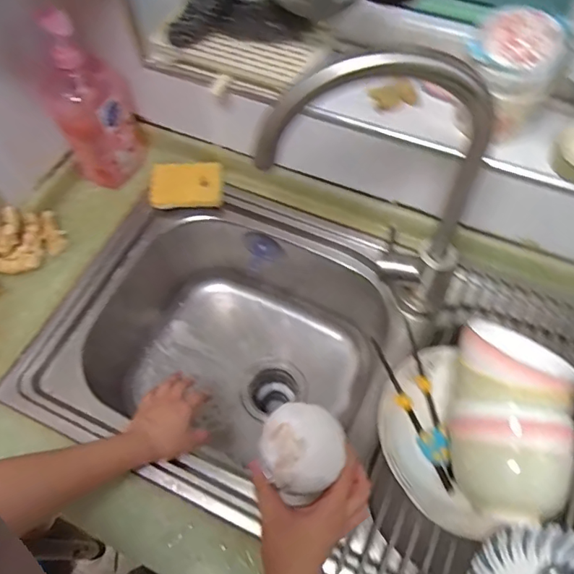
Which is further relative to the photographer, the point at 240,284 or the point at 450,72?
the point at 240,284

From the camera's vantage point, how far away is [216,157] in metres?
0.829

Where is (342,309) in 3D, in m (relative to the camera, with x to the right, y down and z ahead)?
(0.096, 0.038, 0.896)

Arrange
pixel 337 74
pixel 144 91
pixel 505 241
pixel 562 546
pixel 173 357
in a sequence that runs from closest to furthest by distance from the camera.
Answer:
pixel 337 74
pixel 562 546
pixel 505 241
pixel 144 91
pixel 173 357

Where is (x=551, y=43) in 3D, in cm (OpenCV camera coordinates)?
(28.4, -26.2, 55.3)

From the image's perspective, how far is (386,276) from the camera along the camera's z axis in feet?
2.242

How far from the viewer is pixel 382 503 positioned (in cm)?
57.0

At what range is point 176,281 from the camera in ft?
2.957

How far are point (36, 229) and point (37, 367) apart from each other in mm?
211

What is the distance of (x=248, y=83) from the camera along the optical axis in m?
0.695

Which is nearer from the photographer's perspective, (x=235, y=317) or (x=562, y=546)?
(x=562, y=546)

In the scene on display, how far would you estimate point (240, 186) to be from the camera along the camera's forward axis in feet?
2.661

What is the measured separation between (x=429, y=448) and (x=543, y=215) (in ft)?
1.016

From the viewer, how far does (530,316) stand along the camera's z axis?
701 millimetres

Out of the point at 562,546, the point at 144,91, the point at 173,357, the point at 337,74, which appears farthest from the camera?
the point at 173,357

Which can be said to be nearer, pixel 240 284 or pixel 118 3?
pixel 118 3

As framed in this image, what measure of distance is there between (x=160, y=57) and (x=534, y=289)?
60.4 cm

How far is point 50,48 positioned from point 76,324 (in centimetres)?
35.9

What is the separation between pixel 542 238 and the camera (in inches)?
25.37

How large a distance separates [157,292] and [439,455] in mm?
552

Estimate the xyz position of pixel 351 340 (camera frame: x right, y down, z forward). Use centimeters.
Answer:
(11.1, 9.1, 88.2)

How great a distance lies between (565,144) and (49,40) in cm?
61.8

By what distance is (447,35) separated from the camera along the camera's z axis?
66.2 centimetres
